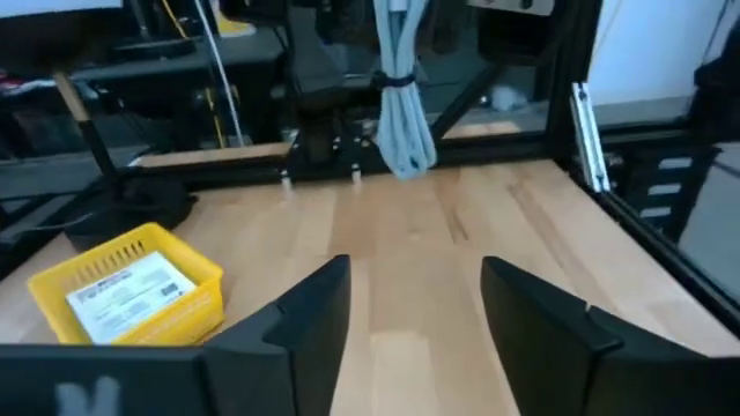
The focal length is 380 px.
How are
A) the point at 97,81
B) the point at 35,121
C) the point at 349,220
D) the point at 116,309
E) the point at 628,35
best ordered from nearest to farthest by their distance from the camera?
the point at 116,309, the point at 349,220, the point at 97,81, the point at 628,35, the point at 35,121

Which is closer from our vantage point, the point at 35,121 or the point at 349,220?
the point at 349,220

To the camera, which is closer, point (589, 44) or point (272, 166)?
point (589, 44)

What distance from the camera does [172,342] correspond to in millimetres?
302

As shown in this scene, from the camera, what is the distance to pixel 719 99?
0.536 m

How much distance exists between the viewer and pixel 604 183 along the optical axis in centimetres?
48.1

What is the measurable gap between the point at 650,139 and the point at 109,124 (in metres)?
3.918

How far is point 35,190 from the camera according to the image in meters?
2.888

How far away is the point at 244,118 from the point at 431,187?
562mm

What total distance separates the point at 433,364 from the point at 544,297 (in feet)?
0.764

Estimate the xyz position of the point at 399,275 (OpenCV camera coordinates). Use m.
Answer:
(0.026, 0.065, 0.380)

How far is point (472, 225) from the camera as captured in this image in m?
0.443

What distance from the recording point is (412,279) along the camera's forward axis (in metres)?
0.373

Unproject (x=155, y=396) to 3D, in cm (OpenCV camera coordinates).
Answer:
(-2.2, 1.9, 3.7)

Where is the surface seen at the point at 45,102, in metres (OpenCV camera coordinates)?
(-1.553, -0.518, 1.753)

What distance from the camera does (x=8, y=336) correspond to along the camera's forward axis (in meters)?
0.354

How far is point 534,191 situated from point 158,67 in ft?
2.781

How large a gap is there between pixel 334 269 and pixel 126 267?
0.369 m

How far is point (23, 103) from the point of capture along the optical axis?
5.721 feet

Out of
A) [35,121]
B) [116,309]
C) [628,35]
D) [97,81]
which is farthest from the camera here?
[35,121]

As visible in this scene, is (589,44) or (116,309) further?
(589,44)

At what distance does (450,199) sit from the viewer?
19.73 inches

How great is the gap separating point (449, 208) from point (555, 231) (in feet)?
0.417
